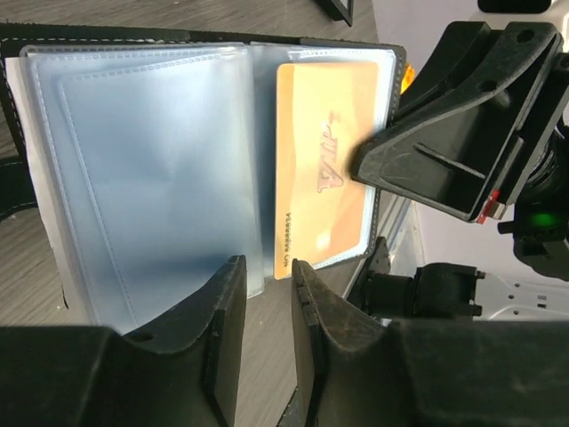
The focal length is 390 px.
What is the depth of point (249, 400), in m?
0.343
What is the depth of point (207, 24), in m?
0.291
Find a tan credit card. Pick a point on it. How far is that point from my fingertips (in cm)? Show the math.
Where the fingertips would meet: pixel (264, 261), depth ≈ 14.9 cm
Tan credit card: pixel (326, 91), depth ≈ 14.4 cm
Ahead = object depth - fingertip depth = 14.4 - 14.9 = -0.5 cm
Right of the fingertips ≈ 2.3 cm
Down from the fingertips ≈ -6.5 cm
Straight-line distance = √(ahead² + right² + down²) = √((-0.5)² + 2.3² + (-6.5)²) = 6.9 cm
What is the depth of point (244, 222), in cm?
14.8
